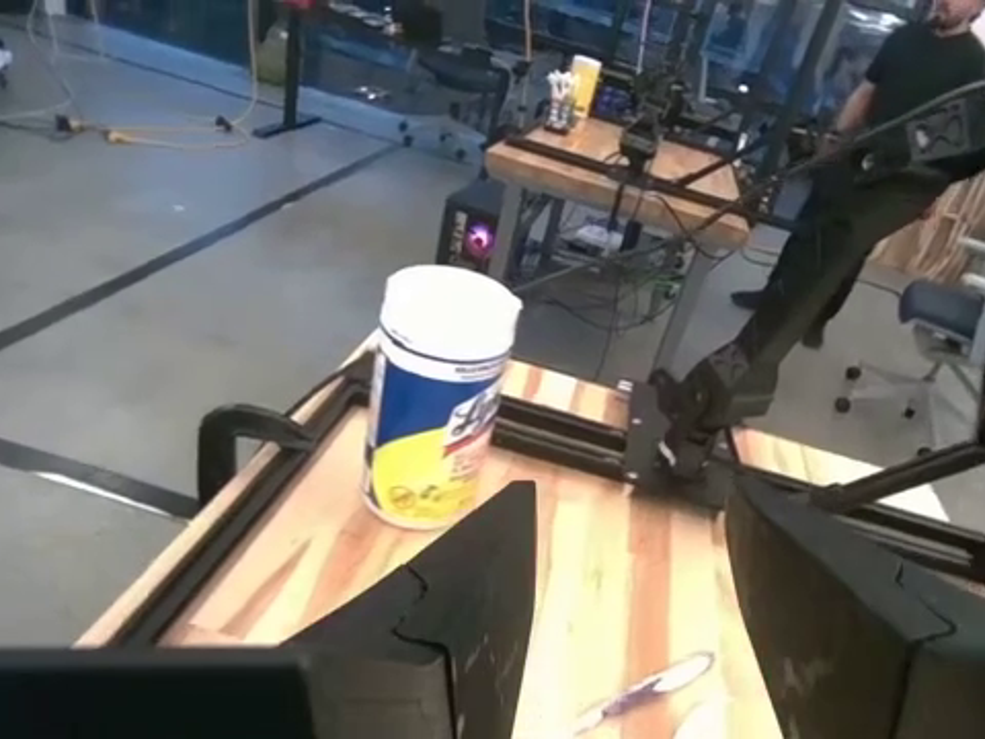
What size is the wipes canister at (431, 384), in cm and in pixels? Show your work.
Real span ≈ 22.7 cm
Endpoints: (398, 523), (460, 268)
Apparent span = √((460 − 398)² + (523 − 268)²) = 262 px
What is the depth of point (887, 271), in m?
4.66
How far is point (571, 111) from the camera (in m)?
2.36
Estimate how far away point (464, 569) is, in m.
0.07
